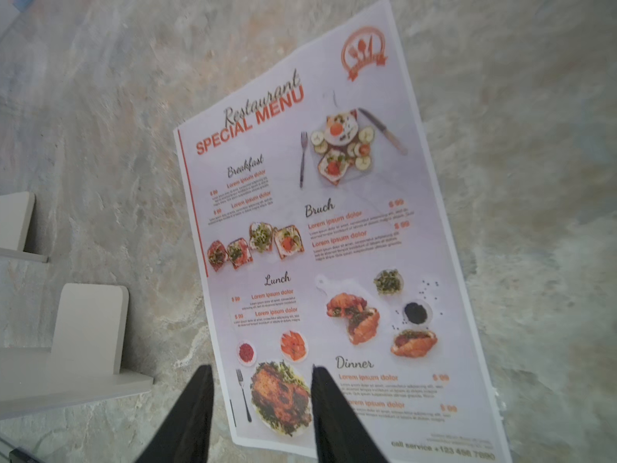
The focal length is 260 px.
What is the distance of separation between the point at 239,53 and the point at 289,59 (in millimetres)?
53

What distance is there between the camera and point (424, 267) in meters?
0.190

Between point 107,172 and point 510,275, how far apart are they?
1.341 ft

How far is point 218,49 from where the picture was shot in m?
0.239

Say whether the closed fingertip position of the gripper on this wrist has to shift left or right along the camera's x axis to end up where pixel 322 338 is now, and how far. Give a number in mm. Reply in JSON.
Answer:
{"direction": "right", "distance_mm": 24}

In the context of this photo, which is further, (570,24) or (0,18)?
(0,18)

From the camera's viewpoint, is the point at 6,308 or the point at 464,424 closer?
the point at 464,424

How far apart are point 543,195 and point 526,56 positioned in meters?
0.075

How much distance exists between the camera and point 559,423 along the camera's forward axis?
0.565ft

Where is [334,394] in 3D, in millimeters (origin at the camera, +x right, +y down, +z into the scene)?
(7, 45, 79)

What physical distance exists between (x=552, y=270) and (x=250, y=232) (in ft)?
0.659

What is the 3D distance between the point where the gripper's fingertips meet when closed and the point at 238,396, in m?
0.183

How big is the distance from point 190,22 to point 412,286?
309 mm

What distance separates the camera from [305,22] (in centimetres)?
21.1

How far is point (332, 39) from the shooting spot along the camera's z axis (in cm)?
20.5

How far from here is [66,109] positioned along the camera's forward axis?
0.324 metres

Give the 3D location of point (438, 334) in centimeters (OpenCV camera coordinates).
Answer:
(8.4, 6.4, 18.8)

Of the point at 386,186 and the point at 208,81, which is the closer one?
the point at 386,186

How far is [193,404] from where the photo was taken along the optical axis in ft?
0.225

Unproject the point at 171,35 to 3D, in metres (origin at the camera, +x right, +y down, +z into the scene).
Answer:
(-0.148, -0.196, 0.257)

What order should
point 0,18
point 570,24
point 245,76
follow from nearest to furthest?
point 570,24, point 245,76, point 0,18

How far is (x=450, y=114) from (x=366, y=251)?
3.89 inches

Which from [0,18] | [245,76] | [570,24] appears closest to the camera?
[570,24]

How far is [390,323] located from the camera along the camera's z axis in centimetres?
19.7

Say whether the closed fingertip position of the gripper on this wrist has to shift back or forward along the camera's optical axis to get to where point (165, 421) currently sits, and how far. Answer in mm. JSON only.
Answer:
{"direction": "back", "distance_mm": 31}

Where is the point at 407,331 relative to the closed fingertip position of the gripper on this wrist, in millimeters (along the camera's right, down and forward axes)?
(82, 14, 100)

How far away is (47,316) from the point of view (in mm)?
355
